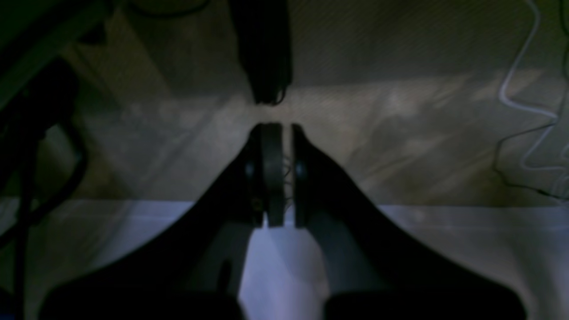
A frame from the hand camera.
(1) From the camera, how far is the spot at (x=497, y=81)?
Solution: 22.6in
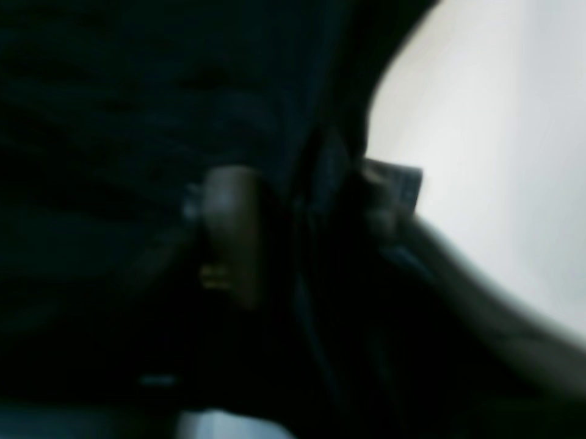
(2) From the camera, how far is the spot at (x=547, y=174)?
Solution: 4.4in
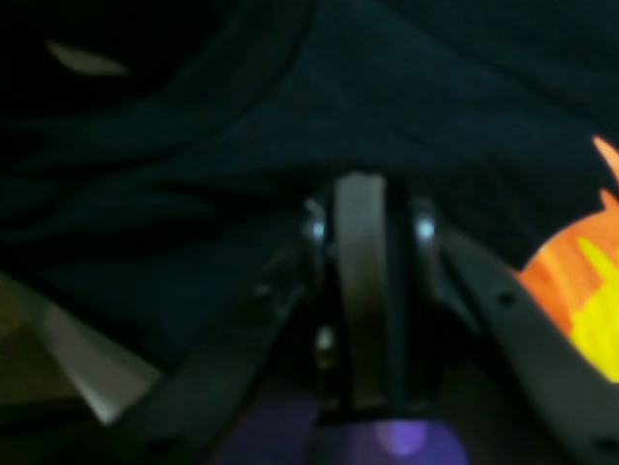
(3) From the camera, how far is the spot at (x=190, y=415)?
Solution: 2.5in
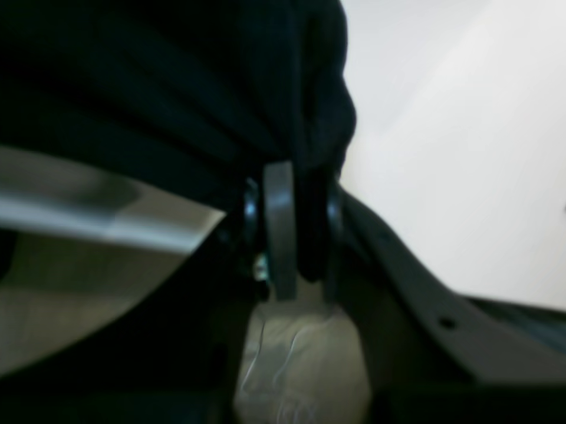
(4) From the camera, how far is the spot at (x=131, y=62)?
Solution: 5.1in
